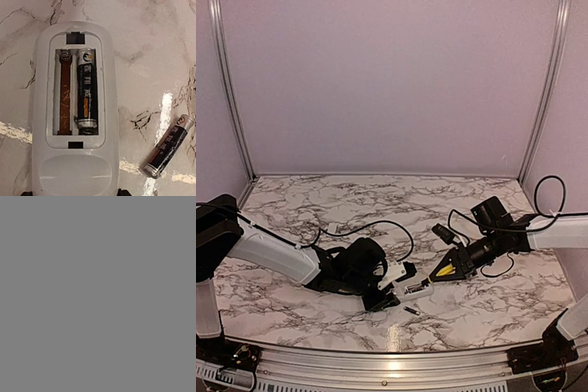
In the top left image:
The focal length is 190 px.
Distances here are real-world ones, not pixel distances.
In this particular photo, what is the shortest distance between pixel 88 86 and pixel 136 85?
0.040 metres

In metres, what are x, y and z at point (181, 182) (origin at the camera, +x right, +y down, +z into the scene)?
(0.054, 0.051, 0.103)

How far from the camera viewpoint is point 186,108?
11.7 cm

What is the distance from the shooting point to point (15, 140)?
10.1cm

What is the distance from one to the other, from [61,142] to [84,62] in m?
0.041

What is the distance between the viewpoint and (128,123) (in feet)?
0.363

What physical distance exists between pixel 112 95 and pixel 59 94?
27 mm

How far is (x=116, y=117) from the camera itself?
0.095 metres

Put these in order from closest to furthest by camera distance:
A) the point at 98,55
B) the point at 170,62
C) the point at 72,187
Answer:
1. the point at 72,187
2. the point at 98,55
3. the point at 170,62

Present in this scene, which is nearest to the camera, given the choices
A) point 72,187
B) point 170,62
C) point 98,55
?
point 72,187

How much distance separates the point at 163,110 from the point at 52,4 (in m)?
0.113

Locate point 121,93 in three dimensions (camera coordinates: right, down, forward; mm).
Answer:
(15, -3, 116)

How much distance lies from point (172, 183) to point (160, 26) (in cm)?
11.1

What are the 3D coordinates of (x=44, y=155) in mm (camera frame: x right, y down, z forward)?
(-24, 27, 81)

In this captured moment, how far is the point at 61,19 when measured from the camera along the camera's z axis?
5.08 inches

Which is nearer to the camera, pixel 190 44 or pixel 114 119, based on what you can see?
pixel 114 119

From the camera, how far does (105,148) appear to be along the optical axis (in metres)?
0.086

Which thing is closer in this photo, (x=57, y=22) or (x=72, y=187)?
(x=72, y=187)

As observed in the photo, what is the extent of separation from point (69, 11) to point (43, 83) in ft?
0.233

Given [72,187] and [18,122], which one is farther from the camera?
[18,122]

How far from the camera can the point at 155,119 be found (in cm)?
11.3

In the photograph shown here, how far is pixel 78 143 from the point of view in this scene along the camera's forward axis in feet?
0.277

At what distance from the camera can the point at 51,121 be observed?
0.284ft
